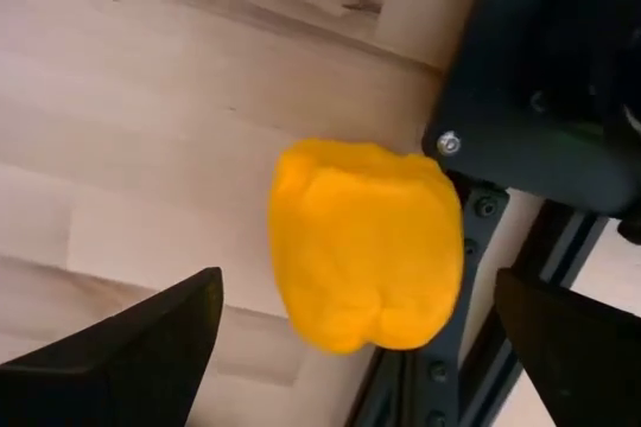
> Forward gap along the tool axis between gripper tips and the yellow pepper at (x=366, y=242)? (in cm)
1.6 centimetres
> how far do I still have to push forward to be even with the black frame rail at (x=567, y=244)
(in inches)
2.8 inches
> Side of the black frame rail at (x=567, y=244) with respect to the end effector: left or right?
right
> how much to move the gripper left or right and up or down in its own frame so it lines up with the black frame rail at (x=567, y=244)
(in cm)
right: 10.5 centimetres; down: 2.1 centimetres
